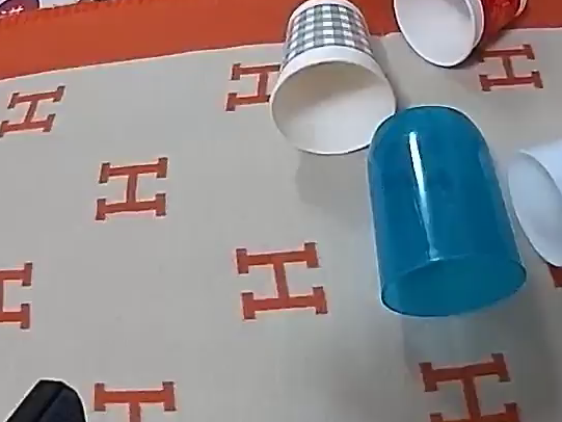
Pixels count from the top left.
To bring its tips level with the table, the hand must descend 18.9cm.
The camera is 31.7cm above the table.
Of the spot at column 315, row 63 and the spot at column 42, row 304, the spot at column 315, row 63 is higher.
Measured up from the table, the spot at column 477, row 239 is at 5.9cm.
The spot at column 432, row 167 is 6.1cm above the table.
